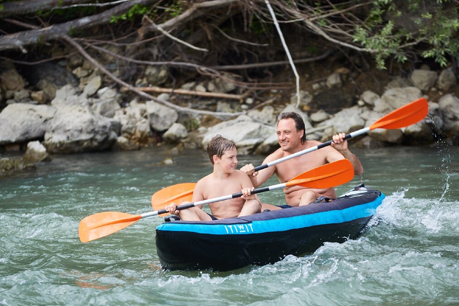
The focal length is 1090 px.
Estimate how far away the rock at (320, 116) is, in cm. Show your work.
Opposite edges: (311, 121), (329, 114)
Real size ≈ 33.3 cm
Size in the image = √((329 - 311)² + (121 - 114)²) = 19 px
Distance = focal length × real size / size in the image = 1090 × 33.3 / 19 = 1910.4 cm
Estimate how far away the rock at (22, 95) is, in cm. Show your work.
Opposite edges: (13, 95), (30, 95)
Real size ≈ 31.9 cm
Size in the image = 30 - 13 = 17 px
Distance = focal length × real size / size in the image = 1090 × 31.9 / 17 = 2045.4 cm
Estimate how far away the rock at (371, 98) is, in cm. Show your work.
Opposite edges: (362, 93), (374, 102)
Real size ≈ 28.5 cm
Size in the image = √((374 - 362)² + (102 - 93)²) = 15 px
Distance = focal length × real size / size in the image = 1090 × 28.5 / 15 = 2071.0 cm
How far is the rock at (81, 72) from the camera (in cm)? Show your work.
Opposite edges: (76, 67), (86, 76)
Real size ≈ 26.1 cm
Size in the image = √((86 - 76)² + (76 - 67)²) = 13 px
Distance = focal length × real size / size in the image = 1090 × 26.1 / 13 = 2188.4 cm
